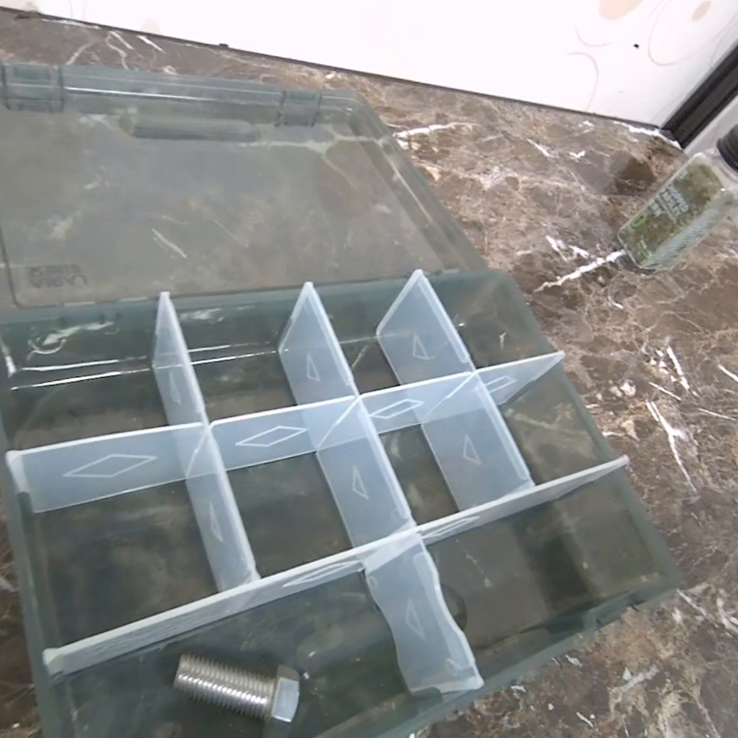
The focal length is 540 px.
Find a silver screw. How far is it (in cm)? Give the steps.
Location: (266, 697)
Opposite edges: (175, 680), (299, 697)
Size in the image = √((299 − 175)² + (697 − 680)²) = 125 px
Actual size ≈ 5.0 cm
Distance = focal length × actual size / size in the image = 540 × 5.0 / 125 = 21.6 cm
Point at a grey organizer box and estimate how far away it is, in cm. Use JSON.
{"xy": [314, 478], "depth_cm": 28.9}
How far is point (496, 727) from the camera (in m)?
0.266
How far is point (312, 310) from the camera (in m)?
0.271
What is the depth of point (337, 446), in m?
0.272
